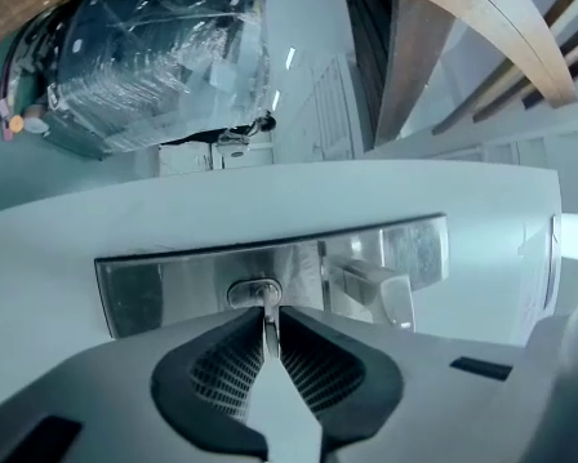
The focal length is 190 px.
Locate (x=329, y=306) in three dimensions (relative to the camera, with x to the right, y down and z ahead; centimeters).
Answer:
(3.0, 5.5, 13.9)

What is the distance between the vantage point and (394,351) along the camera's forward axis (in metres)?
0.061

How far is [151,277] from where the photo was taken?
0.363 feet

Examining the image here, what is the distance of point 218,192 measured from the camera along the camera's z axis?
0.121 metres

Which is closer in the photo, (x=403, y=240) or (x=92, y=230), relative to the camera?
(x=92, y=230)

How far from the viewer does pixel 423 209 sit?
0.161 metres

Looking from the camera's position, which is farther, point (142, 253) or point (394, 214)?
point (394, 214)

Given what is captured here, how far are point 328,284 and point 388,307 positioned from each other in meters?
0.049

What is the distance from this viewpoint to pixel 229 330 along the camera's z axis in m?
0.078

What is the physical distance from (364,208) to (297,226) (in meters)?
0.056

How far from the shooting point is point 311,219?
0.137m

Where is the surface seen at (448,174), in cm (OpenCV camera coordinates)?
(16.8, -5.6, 17.0)

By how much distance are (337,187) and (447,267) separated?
0.146 metres

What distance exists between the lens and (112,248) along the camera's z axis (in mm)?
106

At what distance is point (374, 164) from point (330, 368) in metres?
0.144

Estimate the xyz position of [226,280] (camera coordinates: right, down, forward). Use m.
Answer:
(-0.040, 0.033, 0.122)

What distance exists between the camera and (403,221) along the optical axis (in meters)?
0.154

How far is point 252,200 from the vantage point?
0.126 metres

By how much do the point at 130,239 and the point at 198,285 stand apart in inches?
2.23

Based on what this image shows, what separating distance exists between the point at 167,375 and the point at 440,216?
225 mm
